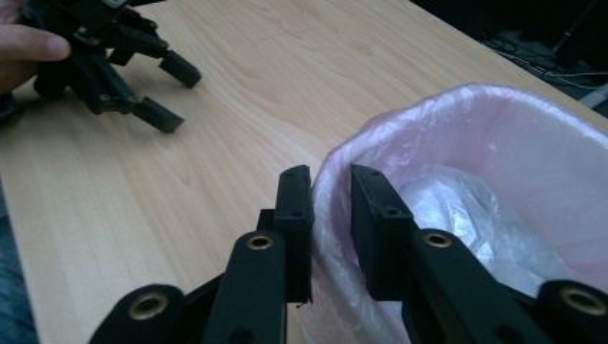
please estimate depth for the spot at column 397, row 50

Maybe 17.2in.

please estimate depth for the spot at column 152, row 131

Maybe 12.0in.

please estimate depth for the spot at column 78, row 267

Maybe 8.7in.

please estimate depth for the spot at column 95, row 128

Maybe 11.8in.

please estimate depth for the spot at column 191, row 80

Maybe 13.3in.

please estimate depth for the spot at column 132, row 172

Maybe 10.8in.

